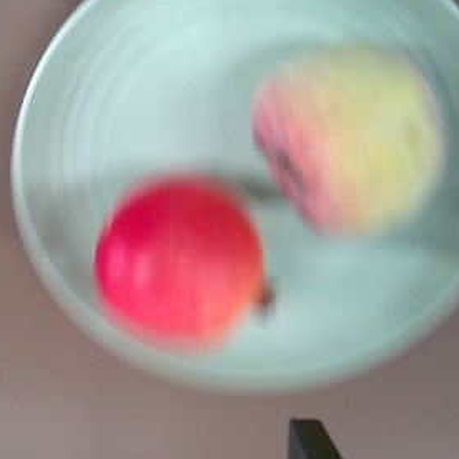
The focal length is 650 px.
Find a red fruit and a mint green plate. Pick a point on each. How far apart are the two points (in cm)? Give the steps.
Red fruit: pixel (178, 253), depth: about 26.7 cm
Mint green plate: pixel (145, 80), depth: about 30.6 cm
Offset in the image plane: about 8.0 cm
Depth offset = 30.6 - 26.7 = 3.9 cm
Total distance = sqrt(offset in the image plane^2 + depth offset^2) = sqrt(8.0^2 + 3.9^2) = 8.9 cm
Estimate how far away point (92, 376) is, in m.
0.384
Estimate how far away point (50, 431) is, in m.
0.403
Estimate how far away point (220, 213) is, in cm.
27.7
